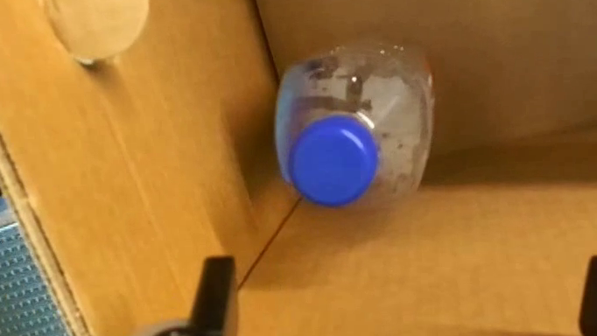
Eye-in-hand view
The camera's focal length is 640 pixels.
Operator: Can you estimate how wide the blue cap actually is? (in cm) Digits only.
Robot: 3.1
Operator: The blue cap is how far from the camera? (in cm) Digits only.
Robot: 21.8
